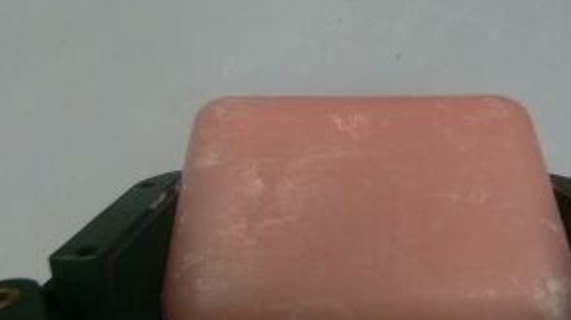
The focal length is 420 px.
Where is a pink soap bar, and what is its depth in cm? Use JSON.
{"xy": [370, 236], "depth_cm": 7.4}
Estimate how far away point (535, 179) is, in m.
0.079
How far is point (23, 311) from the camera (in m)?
0.058
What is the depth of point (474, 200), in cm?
7.7
